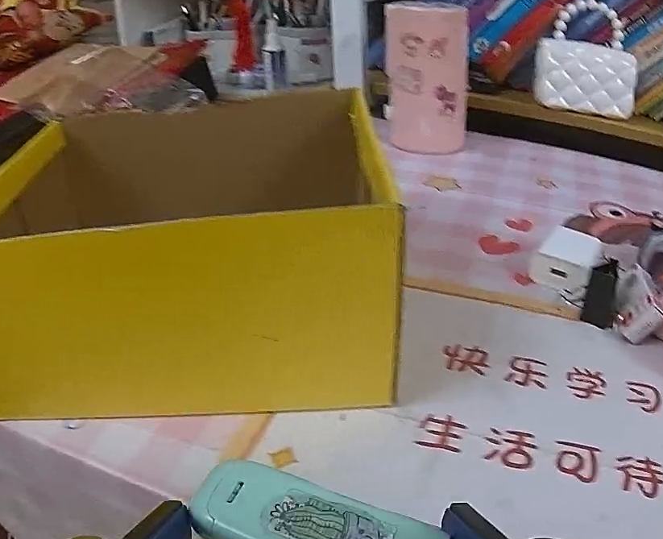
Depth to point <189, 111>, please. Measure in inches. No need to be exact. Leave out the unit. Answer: 17
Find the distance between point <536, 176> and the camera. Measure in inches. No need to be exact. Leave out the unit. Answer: 24
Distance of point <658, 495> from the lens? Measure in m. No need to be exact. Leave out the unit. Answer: 0.26
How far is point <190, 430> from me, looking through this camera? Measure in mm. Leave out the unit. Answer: 310
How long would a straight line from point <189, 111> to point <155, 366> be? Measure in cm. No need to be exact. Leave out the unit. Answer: 23
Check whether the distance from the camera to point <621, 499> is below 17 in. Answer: Yes
